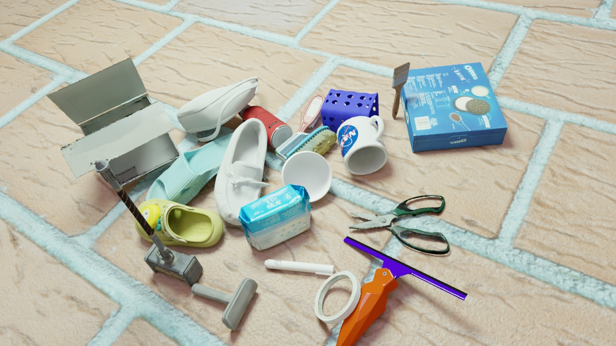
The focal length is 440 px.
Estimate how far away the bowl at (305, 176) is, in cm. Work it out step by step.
Edges: (286, 159), (329, 188)
True span across the line of sight ≈ 10.8 cm
Apparent span = √((329 − 286)² + (188 − 159)²) = 52 px
Distance = focal length × true span ÷ apparent span = 440 × 10.8 ÷ 52 = 91.4 cm
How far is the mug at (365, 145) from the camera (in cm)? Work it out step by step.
Edges: (362, 116), (362, 175)
True span across the line of sight ≈ 12.6 cm
Apparent span = 175 − 116 = 59 px
Distance = focal length × true span ÷ apparent span = 440 × 12.6 ÷ 59 = 94.0 cm
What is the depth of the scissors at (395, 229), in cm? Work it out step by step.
Edges: (351, 213), (441, 213)
True span across the line of sight ≈ 17.2 cm
Apparent span = 441 − 351 = 90 px
Distance = focal length × true span ÷ apparent span = 440 × 17.2 ÷ 90 = 84.1 cm
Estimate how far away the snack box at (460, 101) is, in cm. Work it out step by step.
Edges: (403, 112), (498, 102)
True span across the line of sight ≈ 21.8 cm
Apparent span = √((498 − 403)² + (112 − 102)²) = 96 px
Distance = focal length × true span ÷ apparent span = 440 × 21.8 ÷ 96 = 99.9 cm
